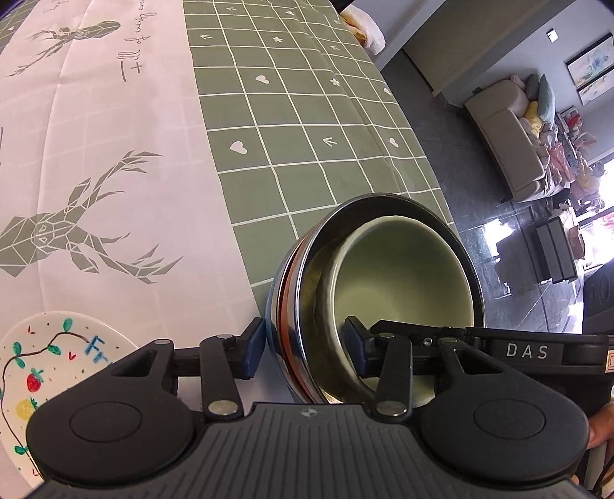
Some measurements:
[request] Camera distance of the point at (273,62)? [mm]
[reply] 284 mm
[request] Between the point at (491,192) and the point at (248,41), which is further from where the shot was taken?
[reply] the point at (491,192)
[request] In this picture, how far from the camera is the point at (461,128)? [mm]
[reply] 2048 mm
